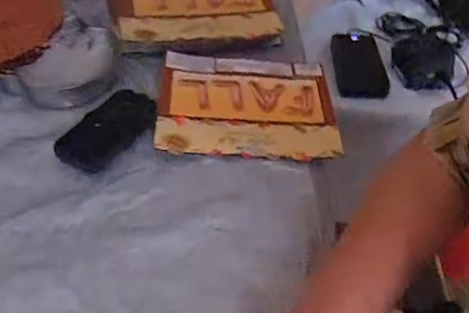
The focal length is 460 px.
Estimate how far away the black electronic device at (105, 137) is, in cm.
46.2
